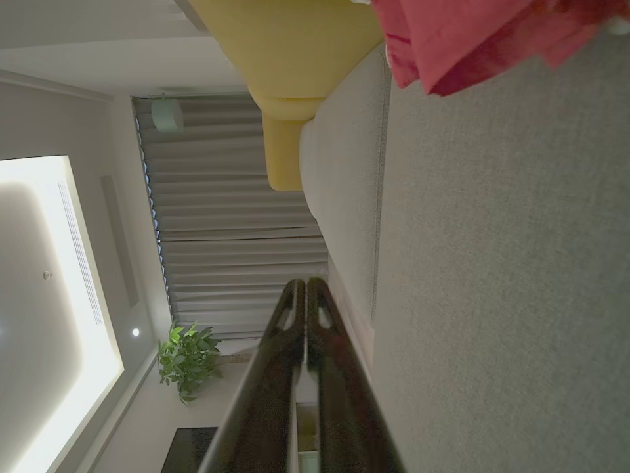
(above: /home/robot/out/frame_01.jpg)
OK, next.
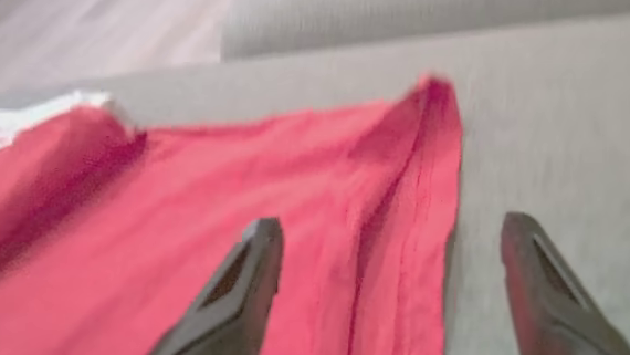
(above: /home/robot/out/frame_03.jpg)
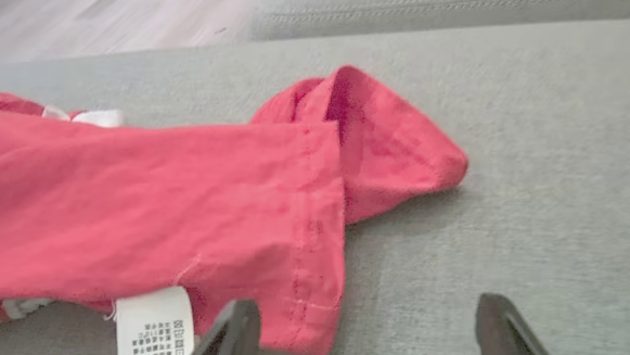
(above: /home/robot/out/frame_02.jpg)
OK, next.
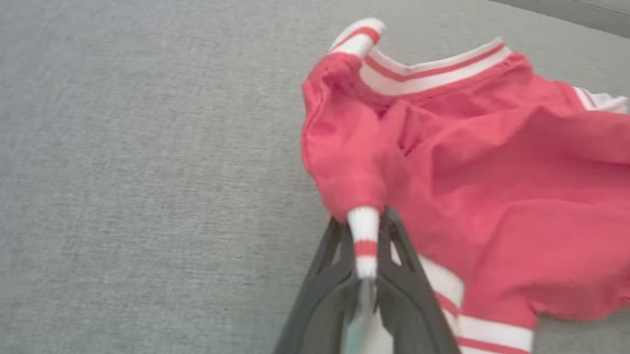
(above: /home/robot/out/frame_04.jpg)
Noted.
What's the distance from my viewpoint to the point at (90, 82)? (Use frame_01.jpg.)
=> 8.5 feet.
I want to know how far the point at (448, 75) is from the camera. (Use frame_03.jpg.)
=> 1.0 feet.
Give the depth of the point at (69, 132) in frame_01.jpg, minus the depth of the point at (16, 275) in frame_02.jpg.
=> 8.4 feet.
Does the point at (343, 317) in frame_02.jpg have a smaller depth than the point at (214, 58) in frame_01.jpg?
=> Yes.
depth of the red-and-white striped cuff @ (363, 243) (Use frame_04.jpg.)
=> 0.3 feet.
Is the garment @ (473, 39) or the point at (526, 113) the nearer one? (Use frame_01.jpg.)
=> The garment @ (473, 39).
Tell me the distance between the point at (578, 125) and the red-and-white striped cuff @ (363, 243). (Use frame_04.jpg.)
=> 0.5 feet.
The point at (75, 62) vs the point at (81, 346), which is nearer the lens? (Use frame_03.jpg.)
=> The point at (81, 346).
